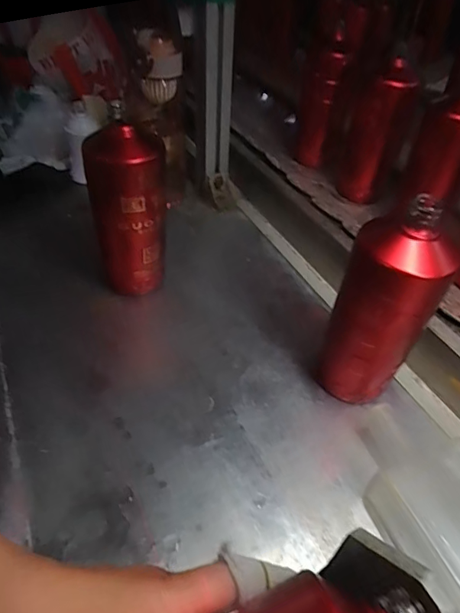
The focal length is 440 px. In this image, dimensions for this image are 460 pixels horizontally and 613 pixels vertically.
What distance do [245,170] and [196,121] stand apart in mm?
119

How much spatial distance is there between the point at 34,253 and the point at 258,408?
0.361 meters

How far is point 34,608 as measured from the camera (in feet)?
0.644

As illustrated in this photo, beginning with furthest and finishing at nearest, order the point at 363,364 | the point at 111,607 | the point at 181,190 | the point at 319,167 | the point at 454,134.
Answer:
the point at 319,167
the point at 181,190
the point at 454,134
the point at 363,364
the point at 111,607

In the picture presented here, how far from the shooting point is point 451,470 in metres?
0.355

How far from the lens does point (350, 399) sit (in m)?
0.454

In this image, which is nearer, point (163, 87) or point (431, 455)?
point (431, 455)

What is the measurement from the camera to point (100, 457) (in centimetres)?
38.7

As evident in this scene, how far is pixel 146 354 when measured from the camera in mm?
493

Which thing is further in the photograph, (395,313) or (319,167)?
(319,167)

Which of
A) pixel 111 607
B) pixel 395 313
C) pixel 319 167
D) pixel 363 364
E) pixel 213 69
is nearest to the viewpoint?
pixel 111 607

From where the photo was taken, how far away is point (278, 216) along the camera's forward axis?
75.2 cm

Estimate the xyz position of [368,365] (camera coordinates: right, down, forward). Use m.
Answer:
(0.130, 0.055, 0.410)

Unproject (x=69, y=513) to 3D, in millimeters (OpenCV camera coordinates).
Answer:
(-129, 166, 351)

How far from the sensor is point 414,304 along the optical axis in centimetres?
35.3

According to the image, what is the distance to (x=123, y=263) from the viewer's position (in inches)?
20.56

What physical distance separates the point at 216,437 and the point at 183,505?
0.227 feet

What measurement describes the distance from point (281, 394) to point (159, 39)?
0.535m

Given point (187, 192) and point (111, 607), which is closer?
point (111, 607)

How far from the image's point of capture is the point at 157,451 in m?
0.396

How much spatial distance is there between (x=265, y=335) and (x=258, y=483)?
184mm

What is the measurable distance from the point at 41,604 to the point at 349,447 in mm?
294

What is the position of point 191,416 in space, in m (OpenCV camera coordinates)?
(-0.037, 0.108, 0.428)
